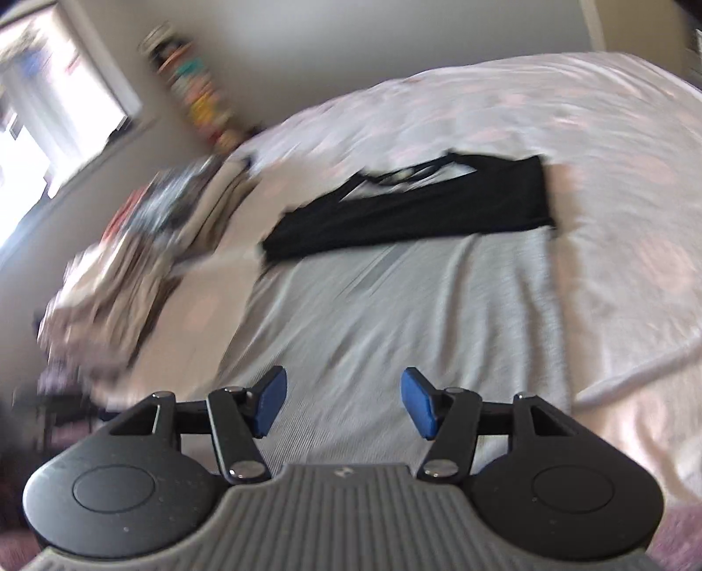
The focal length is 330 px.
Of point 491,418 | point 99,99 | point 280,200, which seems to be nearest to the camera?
point 491,418

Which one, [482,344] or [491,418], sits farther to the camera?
[482,344]

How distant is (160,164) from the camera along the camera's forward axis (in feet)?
5.710

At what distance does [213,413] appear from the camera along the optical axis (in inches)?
3.02

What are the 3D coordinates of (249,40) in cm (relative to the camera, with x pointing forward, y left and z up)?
(157.3, 61.7, 164.0)

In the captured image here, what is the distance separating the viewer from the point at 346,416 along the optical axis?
0.266m

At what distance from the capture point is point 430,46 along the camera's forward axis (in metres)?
1.401

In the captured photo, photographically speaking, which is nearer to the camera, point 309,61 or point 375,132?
point 375,132

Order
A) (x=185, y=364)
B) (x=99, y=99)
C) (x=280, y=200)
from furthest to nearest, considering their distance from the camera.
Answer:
(x=99, y=99) > (x=280, y=200) > (x=185, y=364)

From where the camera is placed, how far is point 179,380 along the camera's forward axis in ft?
1.317

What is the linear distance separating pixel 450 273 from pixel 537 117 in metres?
0.414

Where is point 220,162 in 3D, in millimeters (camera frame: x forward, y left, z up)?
(719, 305, 328)

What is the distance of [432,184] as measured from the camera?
427mm

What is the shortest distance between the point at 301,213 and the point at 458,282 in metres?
0.307

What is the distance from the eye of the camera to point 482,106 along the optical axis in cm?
57.7

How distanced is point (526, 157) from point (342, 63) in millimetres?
1728

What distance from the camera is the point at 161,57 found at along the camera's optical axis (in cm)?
152.0

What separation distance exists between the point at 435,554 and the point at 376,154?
2.123ft

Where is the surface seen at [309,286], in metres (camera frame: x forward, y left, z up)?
(0.404, 0.044, 0.013)

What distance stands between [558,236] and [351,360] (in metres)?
0.251

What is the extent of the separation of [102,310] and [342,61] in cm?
187.9

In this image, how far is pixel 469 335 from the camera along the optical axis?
10.47 inches

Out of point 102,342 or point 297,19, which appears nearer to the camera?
point 102,342
